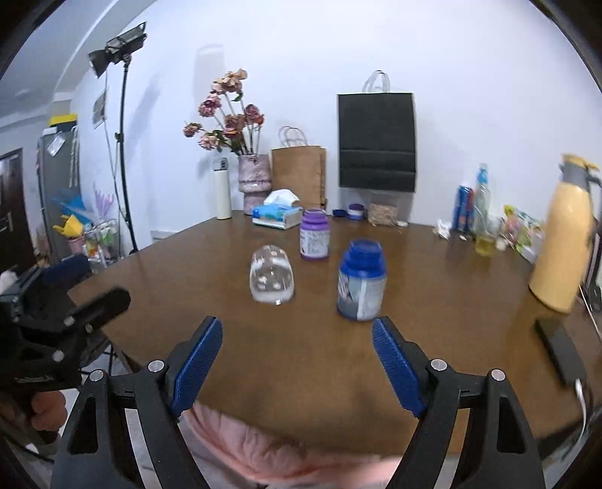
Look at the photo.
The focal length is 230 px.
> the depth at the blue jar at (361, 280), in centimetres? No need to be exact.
27cm.
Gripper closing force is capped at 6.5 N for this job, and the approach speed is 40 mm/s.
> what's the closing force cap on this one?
6.5 N
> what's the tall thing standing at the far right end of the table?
a yellow-orange jug or thermos
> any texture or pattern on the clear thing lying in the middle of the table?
No printed pattern is visible, it just looks smooth, see-through and shiny.
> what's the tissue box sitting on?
the brown table
